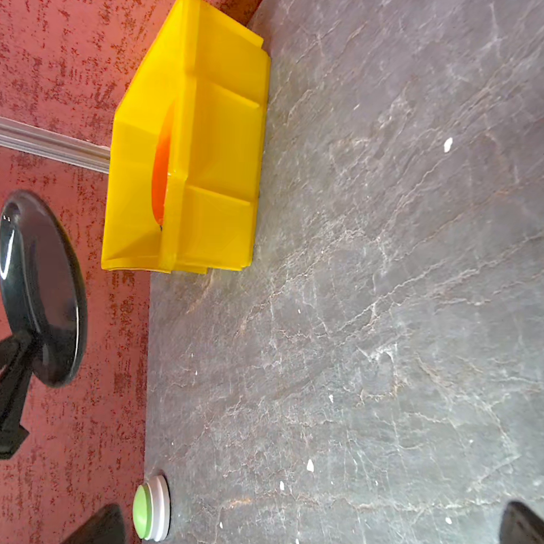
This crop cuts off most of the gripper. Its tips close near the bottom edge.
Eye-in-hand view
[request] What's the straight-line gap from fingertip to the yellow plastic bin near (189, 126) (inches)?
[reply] 13.4 inches
